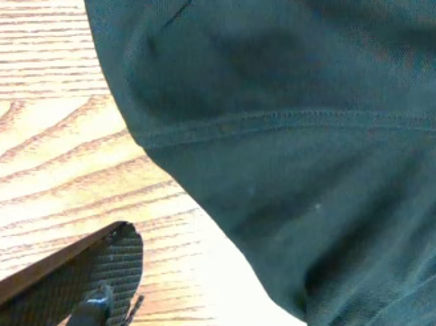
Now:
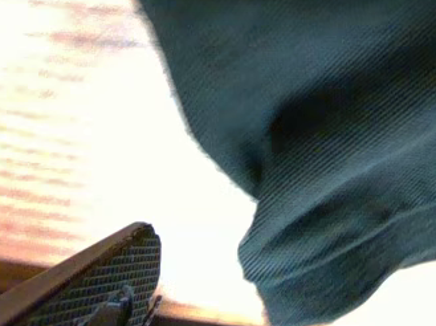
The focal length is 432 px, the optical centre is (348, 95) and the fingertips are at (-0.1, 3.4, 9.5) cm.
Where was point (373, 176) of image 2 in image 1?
[360, 293]
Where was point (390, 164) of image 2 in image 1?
[366, 285]
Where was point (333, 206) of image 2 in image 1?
[344, 314]
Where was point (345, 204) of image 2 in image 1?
[350, 312]
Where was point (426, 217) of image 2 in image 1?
[397, 308]
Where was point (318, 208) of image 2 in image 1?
[338, 317]
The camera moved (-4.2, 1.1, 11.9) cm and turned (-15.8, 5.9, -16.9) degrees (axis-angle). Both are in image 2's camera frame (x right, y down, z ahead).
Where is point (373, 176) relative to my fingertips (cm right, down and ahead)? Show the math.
Match in image 1: (360, 293)
Lens distortion: small
Without the rotation = (360, 293) rotated by (15.8, -5.9, 16.9) degrees = (279, 154)
Shift in x = 279 - 373 = -94 px
Pixels from centre = 279 - 348 = -69 px
Depth = (focal length * move right - pixels from centre * move ahead) / shift = (432 * (-4.2) - (-69) * 11.9) / (-94) = (-1814.4 - (-821.1)) / (-94) = -993.3 / (-94) = 10.6 cm
Right of the camera = (x - centre x) * depth / focal length = (373 - 348) * 10.6 / 432 = 0.6 cm
Down from the camera = (y - centre y) * depth / focal length = (176 - 95) * 10.6 / 432 = 2.0 cm
Offset = (right, down, depth) - fingertips = (0.6, 2.0, 10.6) - (-0.1, 3.4, 9.5) = (0.7, -1.4, 1.1) cm
If I closed now, would that point be between the fingertips? maybe
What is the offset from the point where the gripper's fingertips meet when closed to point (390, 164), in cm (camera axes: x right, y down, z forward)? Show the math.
Match in image 1: (366, 285)
Lens distortion: small
Without the rotation = (366, 285) rotated by (15.8, -5.9, 16.9) degrees = (287, 148)
Shift in x = 287 - 390 = -103 px
Pixels from centre = 287 - 348 = -61 px
Depth = (focal length * move right - pixels from centre * move ahead) / shift = (432 * (-4.2) - (-61) * 11.9) / (-103) = (-1814.4 - (-725.9)) / (-103) = -1088.5 / (-103) = 10.6 cm
Right of the camera = (x - centre x) * depth / focal length = (390 - 348) * 10.6 / 432 = 1.0 cm
Down from the camera = (y - centre y) * depth / focal length = (164 - 95) * 10.6 / 432 = 1.7 cm
Offset = (right, down, depth) - fingertips = (1.0, 1.7, 10.6) - (-0.1, 3.4, 9.5) = (1.1, -1.7, 1.1) cm
If I closed now, would that point be between the fingertips? no
